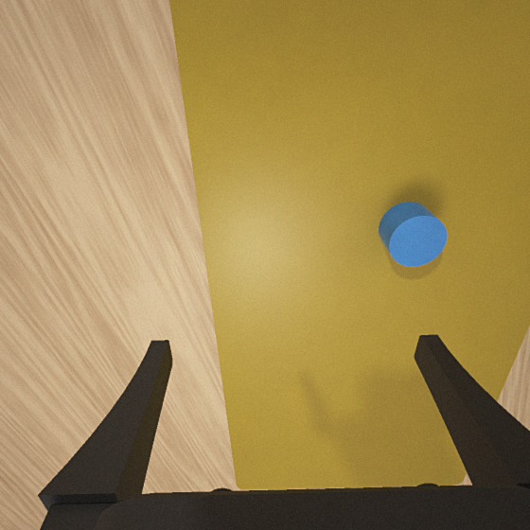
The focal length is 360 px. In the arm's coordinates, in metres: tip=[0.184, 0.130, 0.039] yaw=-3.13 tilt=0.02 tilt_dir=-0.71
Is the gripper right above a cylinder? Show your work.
Cylinder: pixel (412, 234)
Going straight down, the gripper lands at: (278, 197)
Error right in the picture ≈ 0.080 m
Error up in the picture ≈ -0.016 m
Picture right, in the arm's axes = (cos(yaw), sin(yaw)) = (cos(-3.13), sin(-3.13)) = (-1.000, -0.012)
Picture up, in the arm's axes = (-sin(yaw), cos(yaw)) = (0.012, -1.000)
Move = error right × picture right + error up × picture up = 0.080 × (-1.000, -0.012) + (-0.016) × (0.012, -1.000) = (-0.080, 0.015) m
New position = tip + move = (0.184, 0.130) + (-0.080, 0.015) = (0.104, 0.145) m
Length of the move = √((-0.080)² + 0.015²) = 0.081 m
Lined up (within 0.02 m)? 0.081 ≥ 0.02, so no
